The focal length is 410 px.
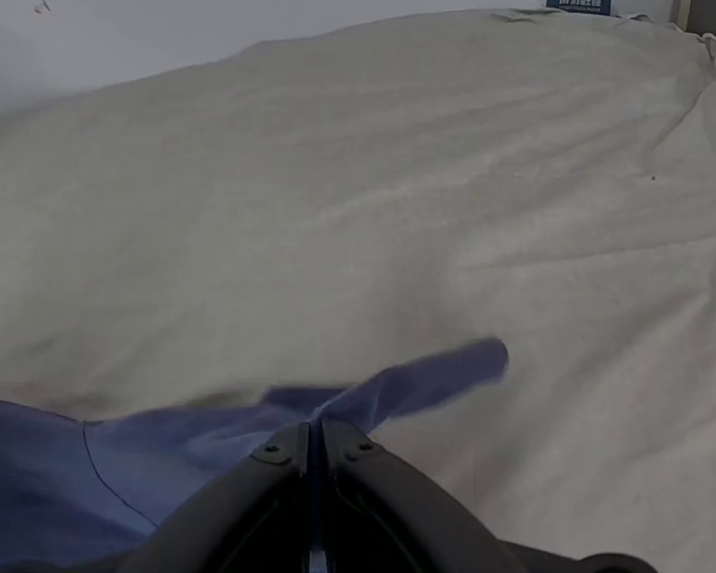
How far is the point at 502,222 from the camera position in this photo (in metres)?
0.356

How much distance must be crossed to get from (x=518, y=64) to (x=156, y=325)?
0.610m

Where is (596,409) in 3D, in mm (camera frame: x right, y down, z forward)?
(168, 89, 251)

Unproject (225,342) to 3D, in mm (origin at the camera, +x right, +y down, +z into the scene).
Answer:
(-106, 46, 318)

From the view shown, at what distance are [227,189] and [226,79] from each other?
35.8cm

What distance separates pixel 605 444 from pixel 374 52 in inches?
25.93

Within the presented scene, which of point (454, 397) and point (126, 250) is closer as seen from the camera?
point (454, 397)

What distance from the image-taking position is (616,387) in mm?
257

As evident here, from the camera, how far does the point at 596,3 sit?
71.2 centimetres

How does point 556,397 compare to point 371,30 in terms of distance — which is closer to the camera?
point 556,397

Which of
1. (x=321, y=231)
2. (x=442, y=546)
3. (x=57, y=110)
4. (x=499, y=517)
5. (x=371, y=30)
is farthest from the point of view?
(x=57, y=110)

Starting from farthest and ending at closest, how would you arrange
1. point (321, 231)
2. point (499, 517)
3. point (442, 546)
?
point (321, 231) → point (499, 517) → point (442, 546)

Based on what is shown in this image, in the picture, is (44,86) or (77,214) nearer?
(77,214)

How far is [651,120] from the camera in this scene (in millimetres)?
420

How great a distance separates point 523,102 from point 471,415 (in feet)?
1.335

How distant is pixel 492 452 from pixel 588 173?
0.300 m

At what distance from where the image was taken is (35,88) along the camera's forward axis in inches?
31.88

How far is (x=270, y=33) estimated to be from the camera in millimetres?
782

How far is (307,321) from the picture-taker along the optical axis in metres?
0.322

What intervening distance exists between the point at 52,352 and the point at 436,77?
1.957 ft

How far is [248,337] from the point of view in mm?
319

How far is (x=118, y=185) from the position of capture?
18.77 inches

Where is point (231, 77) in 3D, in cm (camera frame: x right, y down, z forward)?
(-22.9, -38.5, 66.1)
